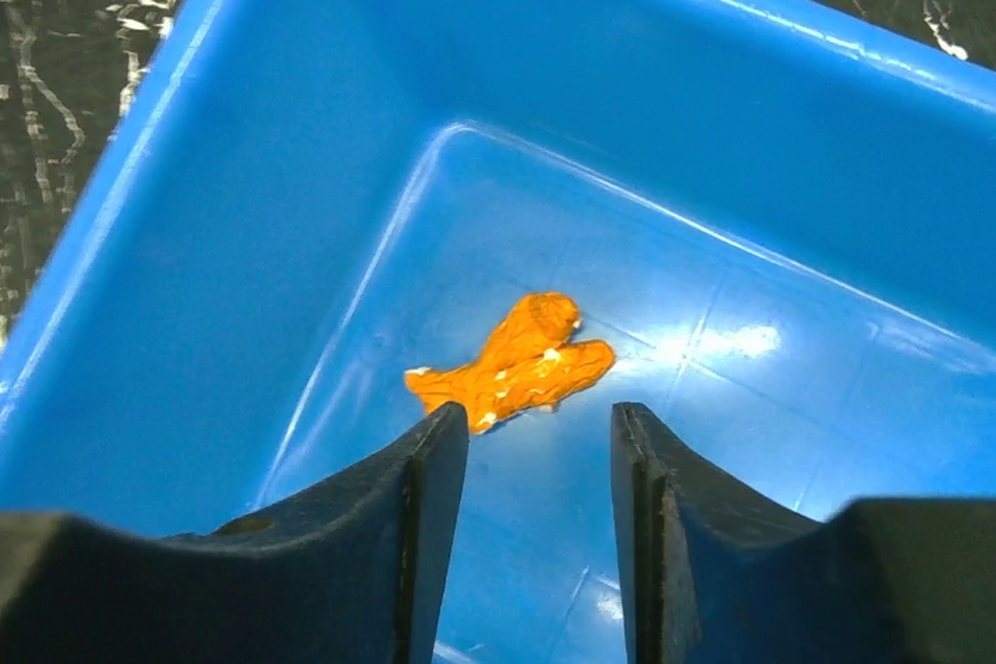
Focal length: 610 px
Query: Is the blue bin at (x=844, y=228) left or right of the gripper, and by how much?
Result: Roughly 0.125 m right for the blue bin.
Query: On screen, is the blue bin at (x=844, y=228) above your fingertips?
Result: Yes.
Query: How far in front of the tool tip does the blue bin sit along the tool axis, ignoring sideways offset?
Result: 0.115 m or so.
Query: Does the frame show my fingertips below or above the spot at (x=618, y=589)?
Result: The fingertips appear above the spot at (x=618, y=589) in the frame.
